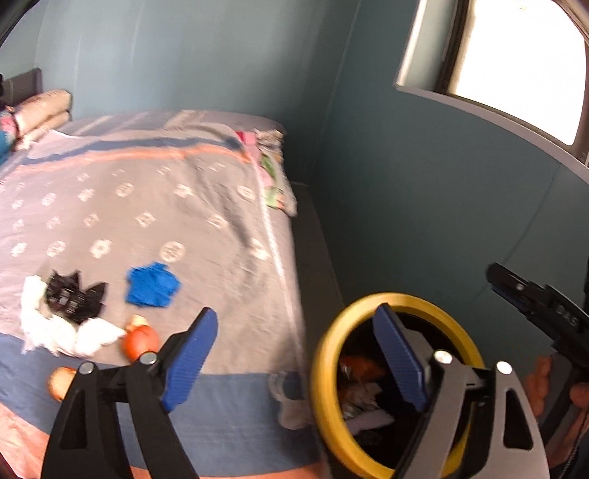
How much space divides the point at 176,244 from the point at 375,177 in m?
0.723

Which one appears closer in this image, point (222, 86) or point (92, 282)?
point (92, 282)

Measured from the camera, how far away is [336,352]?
23.6cm

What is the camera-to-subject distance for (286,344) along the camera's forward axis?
30.0 centimetres

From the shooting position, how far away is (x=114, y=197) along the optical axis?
444 mm

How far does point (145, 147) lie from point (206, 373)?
0.729 meters

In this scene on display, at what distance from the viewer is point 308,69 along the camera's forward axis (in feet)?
4.180

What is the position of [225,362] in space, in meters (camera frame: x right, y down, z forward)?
(-0.085, 0.150, 0.255)

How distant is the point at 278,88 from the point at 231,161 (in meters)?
1.069

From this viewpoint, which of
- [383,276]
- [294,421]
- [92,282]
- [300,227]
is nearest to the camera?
[294,421]

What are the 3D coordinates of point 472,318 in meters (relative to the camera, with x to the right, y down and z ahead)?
(0.359, 0.156, 0.363)

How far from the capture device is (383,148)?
79.3 cm

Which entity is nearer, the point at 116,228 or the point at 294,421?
the point at 294,421

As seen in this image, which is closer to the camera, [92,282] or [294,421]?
[294,421]

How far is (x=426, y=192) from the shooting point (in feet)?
1.832

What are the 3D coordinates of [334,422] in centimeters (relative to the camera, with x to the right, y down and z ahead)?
(3.7, 16.7, 17.0)

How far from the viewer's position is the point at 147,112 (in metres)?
1.228

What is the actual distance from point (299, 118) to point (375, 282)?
1239 millimetres

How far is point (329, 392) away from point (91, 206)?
608 millimetres

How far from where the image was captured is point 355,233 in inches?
37.89

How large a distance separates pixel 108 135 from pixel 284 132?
3.556ft

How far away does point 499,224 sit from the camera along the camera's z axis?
32.7 cm

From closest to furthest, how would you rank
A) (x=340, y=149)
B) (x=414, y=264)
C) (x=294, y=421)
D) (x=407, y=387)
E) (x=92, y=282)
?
(x=407, y=387) → (x=294, y=421) → (x=92, y=282) → (x=414, y=264) → (x=340, y=149)
